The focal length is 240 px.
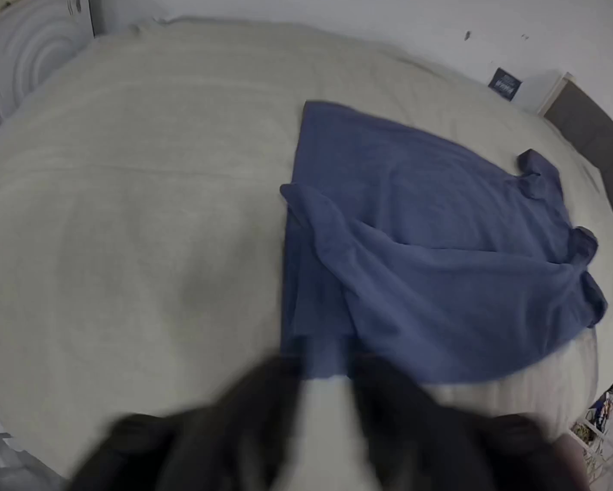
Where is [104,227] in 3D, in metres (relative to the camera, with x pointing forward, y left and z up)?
(0.193, 0.203, 0.014)

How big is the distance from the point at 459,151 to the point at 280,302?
14.46 inches

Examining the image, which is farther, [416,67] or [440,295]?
[416,67]

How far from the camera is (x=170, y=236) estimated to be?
203 millimetres

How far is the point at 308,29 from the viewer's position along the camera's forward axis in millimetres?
561

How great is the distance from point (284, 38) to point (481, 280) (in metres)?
0.68

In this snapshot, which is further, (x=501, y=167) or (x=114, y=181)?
(x=501, y=167)

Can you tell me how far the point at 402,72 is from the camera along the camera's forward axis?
484mm

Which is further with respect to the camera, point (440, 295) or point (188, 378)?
point (440, 295)

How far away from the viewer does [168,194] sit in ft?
0.73

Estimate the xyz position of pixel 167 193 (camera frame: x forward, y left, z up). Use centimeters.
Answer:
(22.2, 14.2, 5.1)

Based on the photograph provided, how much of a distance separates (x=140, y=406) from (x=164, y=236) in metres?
0.15

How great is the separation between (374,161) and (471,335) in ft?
0.75

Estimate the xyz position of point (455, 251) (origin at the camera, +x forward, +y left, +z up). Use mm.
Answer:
(234, -161, -8)

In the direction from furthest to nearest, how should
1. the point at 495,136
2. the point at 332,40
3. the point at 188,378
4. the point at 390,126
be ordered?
the point at 332,40 > the point at 495,136 > the point at 390,126 > the point at 188,378

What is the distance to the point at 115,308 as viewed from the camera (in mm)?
165

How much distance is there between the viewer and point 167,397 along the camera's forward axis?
0.476 ft

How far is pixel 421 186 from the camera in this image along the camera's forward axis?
0.908ft

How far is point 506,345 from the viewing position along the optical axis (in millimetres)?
195

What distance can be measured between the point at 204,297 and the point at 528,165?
1.919ft

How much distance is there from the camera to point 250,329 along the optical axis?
181 millimetres

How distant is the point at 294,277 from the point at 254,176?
0.385ft

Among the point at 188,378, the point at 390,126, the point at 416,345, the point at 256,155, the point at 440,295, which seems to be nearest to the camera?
the point at 188,378
